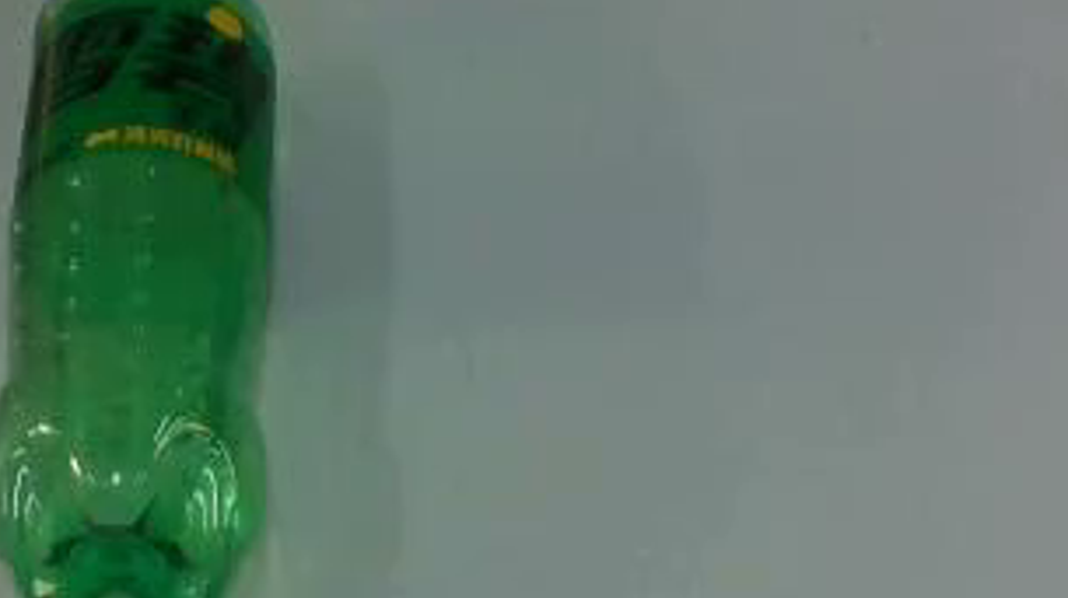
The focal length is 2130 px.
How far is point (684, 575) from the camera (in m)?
0.475
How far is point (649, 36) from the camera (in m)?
0.592
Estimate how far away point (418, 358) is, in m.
0.518
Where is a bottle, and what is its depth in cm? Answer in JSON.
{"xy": [124, 477], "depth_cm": 44.0}
